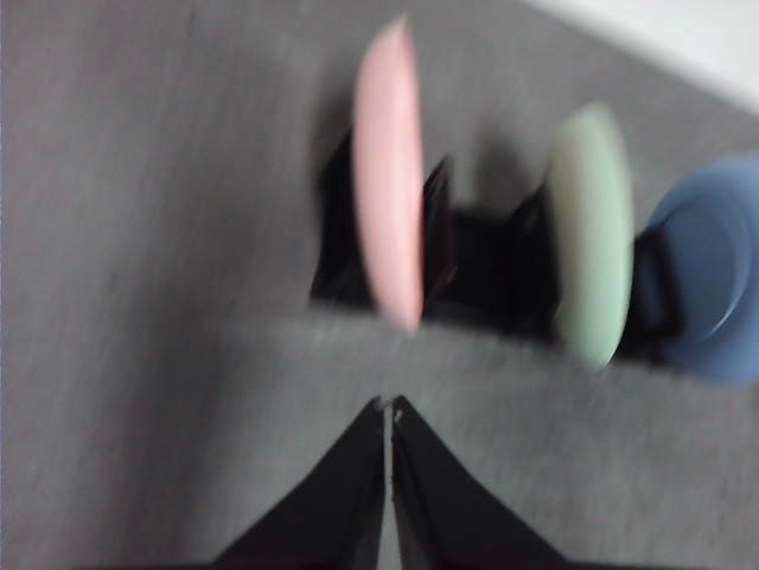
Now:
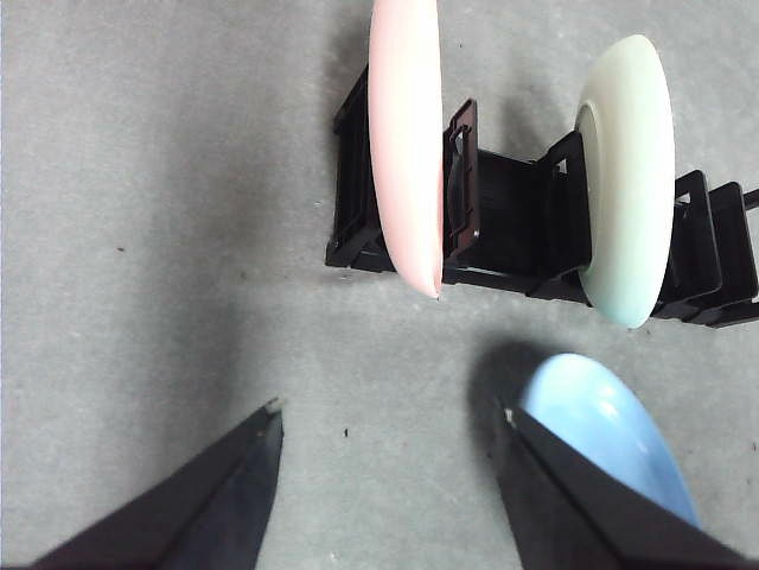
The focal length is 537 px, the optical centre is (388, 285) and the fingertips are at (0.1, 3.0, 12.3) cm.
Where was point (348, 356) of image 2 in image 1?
[330, 386]
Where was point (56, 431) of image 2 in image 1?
[41, 444]
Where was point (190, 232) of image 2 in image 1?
[181, 265]
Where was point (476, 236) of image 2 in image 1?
[453, 280]
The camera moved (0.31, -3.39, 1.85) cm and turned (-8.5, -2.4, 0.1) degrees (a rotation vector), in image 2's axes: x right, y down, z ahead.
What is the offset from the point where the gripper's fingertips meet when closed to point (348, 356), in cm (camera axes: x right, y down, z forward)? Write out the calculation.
In image 1: (330, 386)
Lens distortion: small
Without the rotation = (330, 386) rotated by (8.5, 2.4, -0.1) degrees = (354, 305)
Shift in y = 305 - 356 = -51 px
Pixels from centre = 305 - 285 = 20 px
Depth = (focal length * move down - pixels from centre * move ahead) / shift = (537 * (-3.39) - 20 * 1.85) / (-51) = (-1820.43 - 37) / (-51) = -1857.43 / (-51) = 36.4 cm
Right of the camera = (x - centre x) * depth / focal length = (348 - 388) * 36.4 / 537 = -2.7 cm
Down from the camera = (y - centre y) * depth / focal length = (356 - 285) * 36.4 / 537 = 4.8 cm
Offset = (right, down, depth) - fingertips = (-2.7, 4.8, 36.4) - (0.1, 3.0, 12.3) = (-2.8, 1.8, 24.1) cm
Is that point where the fingertips would close? no
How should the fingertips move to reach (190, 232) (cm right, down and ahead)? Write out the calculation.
In image 1: (181, 265)
Lens distortion: small
Without the rotation = (181, 265) rotated by (8.5, 2.4, -0.1) degrees = (203, 185)
Shift in y = 185 - 232 = -47 px
Pixels from centre = 185 - 285 = -100 px
Depth = (focal length * move down - pixels from centre * move ahead) / shift = (537 * (-3.39) - (-100) * 1.85) / (-47) = (-1820.43 - (-185)) / (-47) = -1635.43 / (-47) = 34.8 cm
Right of the camera = (x - centre x) * depth / focal length = (190 - 388) * 34.8 / 537 = -12.8 cm
Down from the camera = (y - centre y) * depth / focal length = (232 - 285) * 34.8 / 537 = -3.4 cm
Offset = (right, down, depth) - fingertips = (-12.8, -3.4, 34.8) - (0.1, 3.0, 12.3) = (-12.9, -6.4, 22.5) cm
Is that point where the fingertips would close? no
